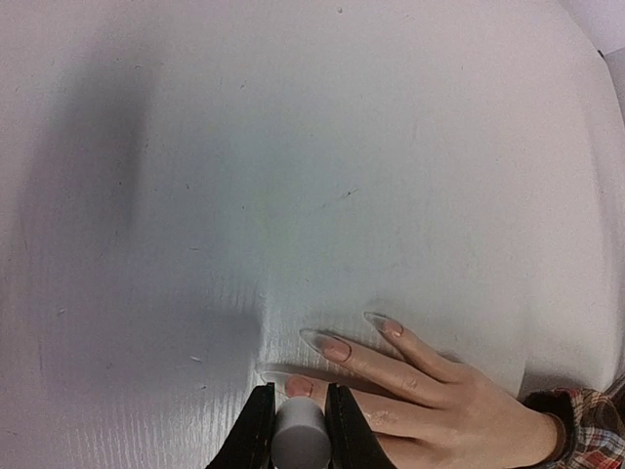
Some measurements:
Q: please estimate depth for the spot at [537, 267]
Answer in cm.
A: I'd estimate 23.4 cm.
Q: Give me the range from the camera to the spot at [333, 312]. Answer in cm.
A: The camera is 15.4 cm from the spot at [333, 312].
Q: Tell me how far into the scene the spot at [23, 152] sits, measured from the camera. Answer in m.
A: Maybe 0.105 m.
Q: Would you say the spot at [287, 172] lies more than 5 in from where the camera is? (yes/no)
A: Yes
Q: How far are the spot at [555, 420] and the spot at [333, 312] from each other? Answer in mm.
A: About 213 mm.
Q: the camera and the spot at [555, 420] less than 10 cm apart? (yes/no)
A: No
